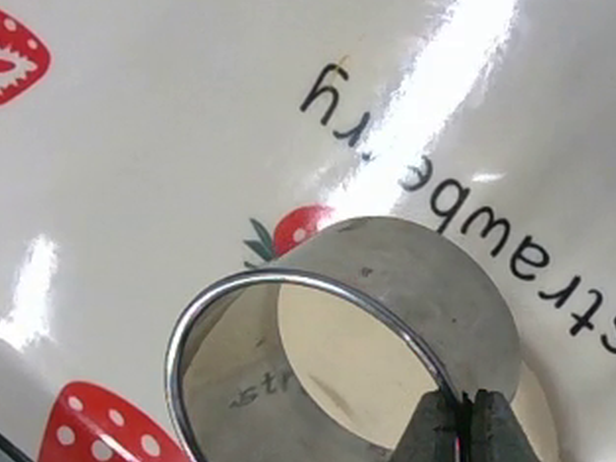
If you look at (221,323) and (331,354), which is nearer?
(221,323)

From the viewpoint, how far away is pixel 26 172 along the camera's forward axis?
0.289 m

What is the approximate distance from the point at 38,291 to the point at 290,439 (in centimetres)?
14.6

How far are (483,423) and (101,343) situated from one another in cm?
19.2

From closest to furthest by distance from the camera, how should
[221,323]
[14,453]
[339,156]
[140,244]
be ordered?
[221,323], [339,156], [140,244], [14,453]

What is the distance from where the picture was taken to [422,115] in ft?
0.724

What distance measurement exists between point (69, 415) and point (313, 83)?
146 millimetres

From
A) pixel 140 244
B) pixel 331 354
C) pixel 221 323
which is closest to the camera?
pixel 221 323

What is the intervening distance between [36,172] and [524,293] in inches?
6.25

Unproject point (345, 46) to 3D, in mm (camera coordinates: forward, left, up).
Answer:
(227, -11, 47)

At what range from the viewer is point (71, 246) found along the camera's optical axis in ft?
0.940

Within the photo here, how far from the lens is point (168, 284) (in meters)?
0.272

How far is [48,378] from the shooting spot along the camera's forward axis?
11.95 inches

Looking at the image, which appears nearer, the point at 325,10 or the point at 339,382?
the point at 339,382

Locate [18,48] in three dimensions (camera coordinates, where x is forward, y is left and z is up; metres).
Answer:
(0.279, 0.083, 0.053)

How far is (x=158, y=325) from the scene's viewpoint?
0.907 feet

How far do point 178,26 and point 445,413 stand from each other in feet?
0.523

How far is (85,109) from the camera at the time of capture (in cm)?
27.3

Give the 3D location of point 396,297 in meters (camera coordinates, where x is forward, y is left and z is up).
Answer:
(0.140, -0.015, -0.011)

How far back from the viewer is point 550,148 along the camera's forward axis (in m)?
0.206

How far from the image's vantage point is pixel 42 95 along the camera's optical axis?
10.98 inches

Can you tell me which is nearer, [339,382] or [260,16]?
[339,382]
